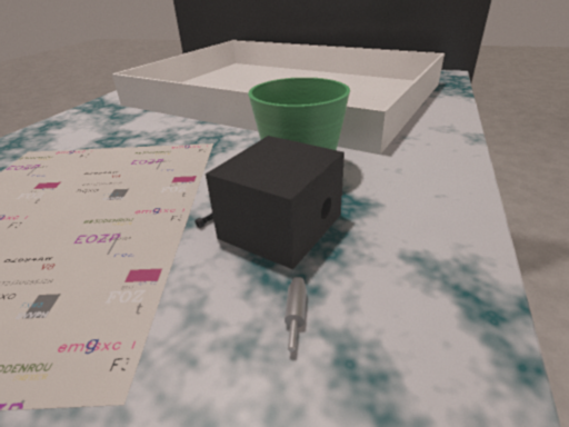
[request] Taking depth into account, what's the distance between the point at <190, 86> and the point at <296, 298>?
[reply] about 14 in
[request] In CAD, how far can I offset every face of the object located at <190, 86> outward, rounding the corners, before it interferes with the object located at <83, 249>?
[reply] about 2 in
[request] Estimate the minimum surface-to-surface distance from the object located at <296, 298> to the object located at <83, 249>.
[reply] about 3 in
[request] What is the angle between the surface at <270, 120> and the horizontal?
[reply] about 80°
